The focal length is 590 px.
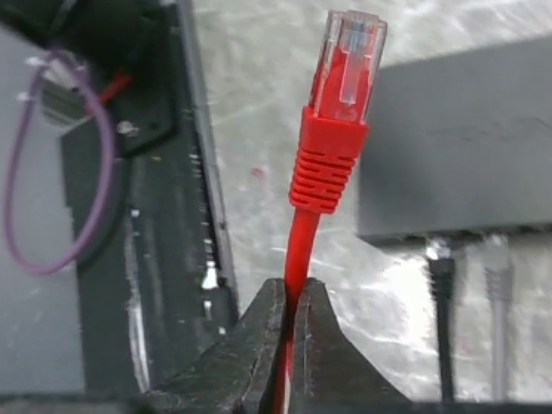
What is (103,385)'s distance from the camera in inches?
15.97

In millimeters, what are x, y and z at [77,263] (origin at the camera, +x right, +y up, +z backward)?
(-148, -42, -446)

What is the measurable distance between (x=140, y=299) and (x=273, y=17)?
0.718 ft

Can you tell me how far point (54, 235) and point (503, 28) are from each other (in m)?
0.357

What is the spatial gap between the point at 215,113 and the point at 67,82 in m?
0.161

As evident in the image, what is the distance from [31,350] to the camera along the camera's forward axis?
449 mm

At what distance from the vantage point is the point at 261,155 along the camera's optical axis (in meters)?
0.393

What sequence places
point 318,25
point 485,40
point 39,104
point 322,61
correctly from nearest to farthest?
point 322,61
point 485,40
point 318,25
point 39,104

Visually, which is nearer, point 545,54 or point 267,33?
point 545,54

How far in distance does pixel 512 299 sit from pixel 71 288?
31.4 cm

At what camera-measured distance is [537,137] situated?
0.279 m

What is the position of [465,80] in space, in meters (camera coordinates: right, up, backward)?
(0.101, 0.067, -0.305)

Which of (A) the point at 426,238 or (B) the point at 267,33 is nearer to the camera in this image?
(A) the point at 426,238

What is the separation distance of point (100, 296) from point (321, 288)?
328 mm

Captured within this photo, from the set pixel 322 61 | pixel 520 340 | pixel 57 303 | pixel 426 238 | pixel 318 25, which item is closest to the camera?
pixel 322 61

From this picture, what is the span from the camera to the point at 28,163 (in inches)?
19.96

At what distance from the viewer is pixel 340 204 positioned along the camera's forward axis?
353 millimetres

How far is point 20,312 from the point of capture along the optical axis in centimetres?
46.6

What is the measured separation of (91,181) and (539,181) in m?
0.328

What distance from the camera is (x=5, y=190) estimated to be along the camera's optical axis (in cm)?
51.1

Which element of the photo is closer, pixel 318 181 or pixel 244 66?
pixel 318 181

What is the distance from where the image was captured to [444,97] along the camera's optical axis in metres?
0.309

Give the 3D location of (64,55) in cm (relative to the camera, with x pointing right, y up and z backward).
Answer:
(-17.2, 12.3, -49.0)
